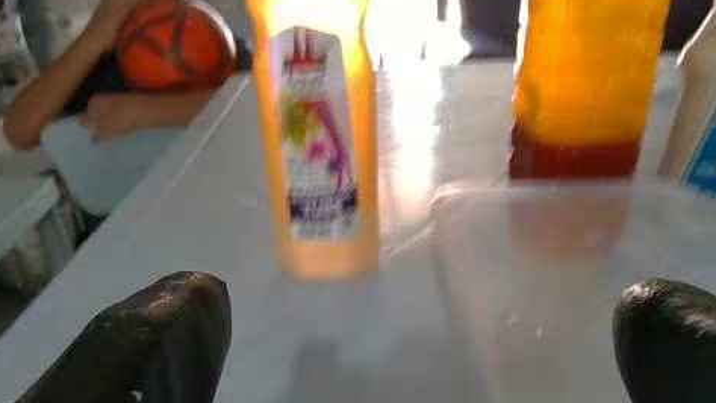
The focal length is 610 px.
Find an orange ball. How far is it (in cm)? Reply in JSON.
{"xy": [165, 44], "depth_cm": 93.4}
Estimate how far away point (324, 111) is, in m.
0.262
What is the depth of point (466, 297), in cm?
28.6
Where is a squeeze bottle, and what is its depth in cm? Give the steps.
Location: (311, 91)
Opposite edges: (258, 96), (374, 89)
Span in the image = √((374 - 258)² + (96 - 89)²) = 116 px
Physical span ≈ 5.1 cm
Depth = focal length · physical span / span in the image = 610 · 5.1 / 116 = 26.8 cm
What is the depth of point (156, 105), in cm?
95.4
